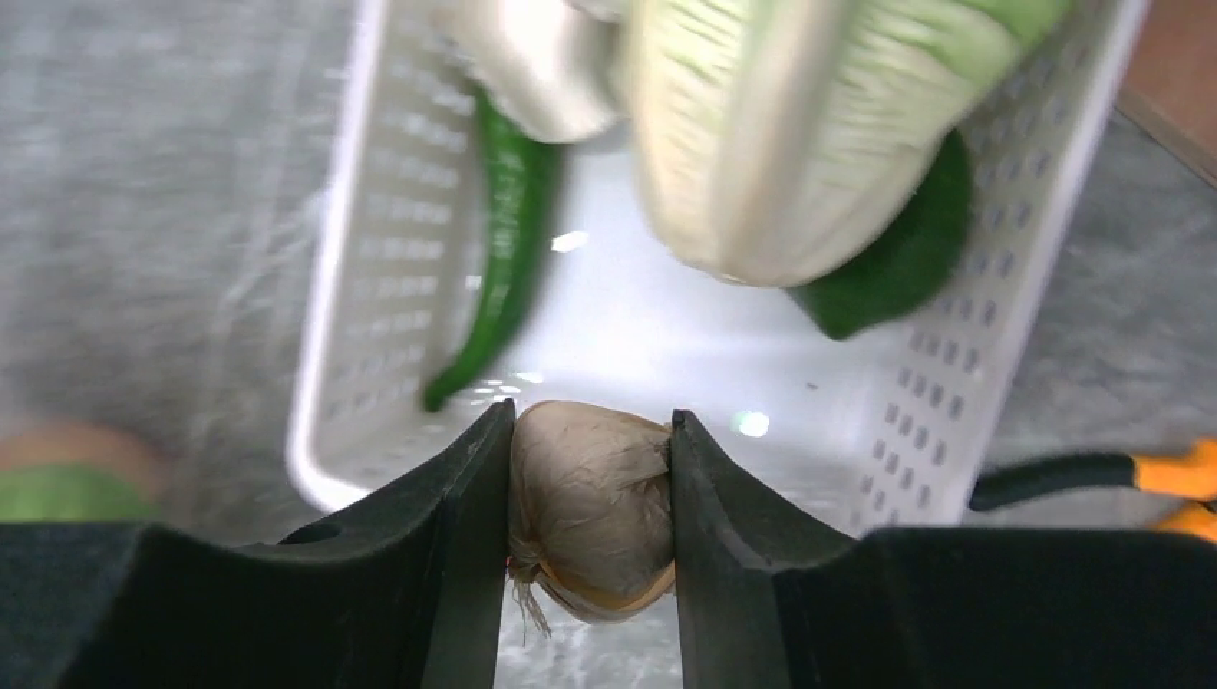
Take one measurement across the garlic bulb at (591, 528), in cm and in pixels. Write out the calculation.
Real size ~ 4.5 cm
Edge pixels: (591, 405), (591, 622)
Size in the image = 622 - 405 = 217 px
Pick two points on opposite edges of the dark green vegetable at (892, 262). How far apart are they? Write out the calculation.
Real size ~ 6.4 cm
Edge pixels: (822, 329), (971, 188)
Size in the image = sqrt((971 - 822)**2 + (329 - 188)**2) = 205 px
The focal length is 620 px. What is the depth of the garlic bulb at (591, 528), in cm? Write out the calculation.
Distance = focal length * real size / size in the image = 620 * 4.5 / 217 = 12.9 cm
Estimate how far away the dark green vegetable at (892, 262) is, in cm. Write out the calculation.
Distance = focal length * real size / size in the image = 620 * 6.4 / 205 = 19.4 cm
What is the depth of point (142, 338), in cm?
31.4
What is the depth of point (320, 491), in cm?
21.0
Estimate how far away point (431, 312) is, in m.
0.270
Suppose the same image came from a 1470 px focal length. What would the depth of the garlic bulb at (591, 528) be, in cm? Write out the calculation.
Distance = focal length * real size / size in the image = 1470 * 4.5 / 217 = 30.5 cm
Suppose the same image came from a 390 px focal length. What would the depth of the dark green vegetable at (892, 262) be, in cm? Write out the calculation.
Distance = focal length * real size / size in the image = 390 * 6.4 / 205 = 12.2 cm
